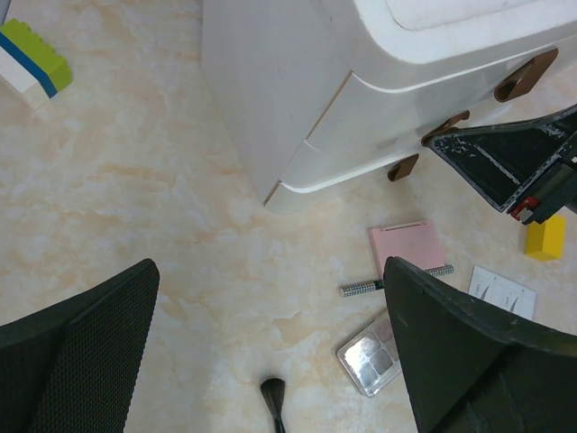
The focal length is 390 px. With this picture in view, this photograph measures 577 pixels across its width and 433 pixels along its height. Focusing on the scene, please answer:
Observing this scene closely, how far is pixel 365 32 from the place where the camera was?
16.3 centimetres

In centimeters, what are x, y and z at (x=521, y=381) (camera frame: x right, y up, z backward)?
(4.1, -2.9, -6.9)

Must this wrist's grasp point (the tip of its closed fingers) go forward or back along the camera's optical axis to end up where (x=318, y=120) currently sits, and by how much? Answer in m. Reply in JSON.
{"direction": "forward", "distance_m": 0.075}

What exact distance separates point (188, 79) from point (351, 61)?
280mm

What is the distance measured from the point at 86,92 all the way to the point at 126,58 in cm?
5.7

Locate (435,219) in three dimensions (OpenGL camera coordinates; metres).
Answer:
(0.163, -0.004, -0.442)

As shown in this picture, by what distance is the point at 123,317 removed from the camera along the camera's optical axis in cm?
11.1

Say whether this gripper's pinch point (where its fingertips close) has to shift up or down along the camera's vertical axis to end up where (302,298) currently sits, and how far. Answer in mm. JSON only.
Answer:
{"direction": "down", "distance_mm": 61}

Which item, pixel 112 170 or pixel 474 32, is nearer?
pixel 474 32

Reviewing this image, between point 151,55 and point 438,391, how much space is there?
41.8cm

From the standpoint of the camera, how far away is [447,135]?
314 mm

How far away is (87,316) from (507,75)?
0.263 m

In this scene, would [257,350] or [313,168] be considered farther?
[257,350]

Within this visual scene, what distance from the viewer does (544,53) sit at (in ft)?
0.755

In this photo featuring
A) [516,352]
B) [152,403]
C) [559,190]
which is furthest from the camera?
[152,403]

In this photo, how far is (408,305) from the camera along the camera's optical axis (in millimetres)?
124

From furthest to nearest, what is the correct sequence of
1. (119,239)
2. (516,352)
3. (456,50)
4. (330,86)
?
(119,239)
(330,86)
(456,50)
(516,352)

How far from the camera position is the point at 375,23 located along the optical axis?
16.4cm

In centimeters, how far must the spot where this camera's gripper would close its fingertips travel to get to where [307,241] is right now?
25.2

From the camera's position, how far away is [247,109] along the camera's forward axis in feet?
1.069

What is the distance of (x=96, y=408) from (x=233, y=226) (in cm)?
29.3

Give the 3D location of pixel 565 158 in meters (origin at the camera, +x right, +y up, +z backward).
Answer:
(0.179, 0.038, -0.258)

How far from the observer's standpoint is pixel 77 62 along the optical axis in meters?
0.386

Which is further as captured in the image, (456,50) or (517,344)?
(456,50)

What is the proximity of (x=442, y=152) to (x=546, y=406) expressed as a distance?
0.926 feet

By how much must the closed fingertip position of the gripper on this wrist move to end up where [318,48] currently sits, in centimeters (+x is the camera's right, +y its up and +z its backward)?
(2.2, 10.4, -4.9)

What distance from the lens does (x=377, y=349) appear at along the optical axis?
15.29 inches
